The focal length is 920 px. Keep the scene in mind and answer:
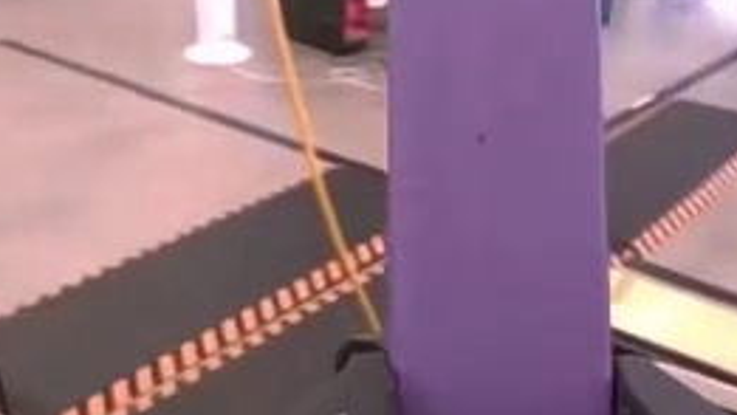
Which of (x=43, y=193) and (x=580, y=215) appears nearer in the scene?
(x=580, y=215)

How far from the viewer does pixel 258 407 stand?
1.869 meters

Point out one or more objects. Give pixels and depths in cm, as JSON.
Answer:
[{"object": "purple bar", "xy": [498, 221], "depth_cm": 10.2}]

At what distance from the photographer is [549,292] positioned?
0.327 ft

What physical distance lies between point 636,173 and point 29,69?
248.7 cm

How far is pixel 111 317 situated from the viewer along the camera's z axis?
2169 millimetres

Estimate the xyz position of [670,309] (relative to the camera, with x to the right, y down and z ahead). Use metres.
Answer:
(0.226, 0.076, 0.671)

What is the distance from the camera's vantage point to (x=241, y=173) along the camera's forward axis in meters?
2.964

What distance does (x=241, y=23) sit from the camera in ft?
14.108

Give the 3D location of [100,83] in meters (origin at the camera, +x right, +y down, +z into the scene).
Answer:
(-1.069, -0.493, 3.749)

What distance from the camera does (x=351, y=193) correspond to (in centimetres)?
287.8

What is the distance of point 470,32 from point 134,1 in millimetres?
5060

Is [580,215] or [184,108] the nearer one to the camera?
[580,215]

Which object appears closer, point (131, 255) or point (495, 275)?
point (495, 275)

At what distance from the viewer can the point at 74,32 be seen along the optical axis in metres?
4.350

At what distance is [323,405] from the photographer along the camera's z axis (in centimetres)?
9.2

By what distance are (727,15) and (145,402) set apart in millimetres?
3903

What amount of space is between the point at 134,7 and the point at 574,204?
4947 millimetres
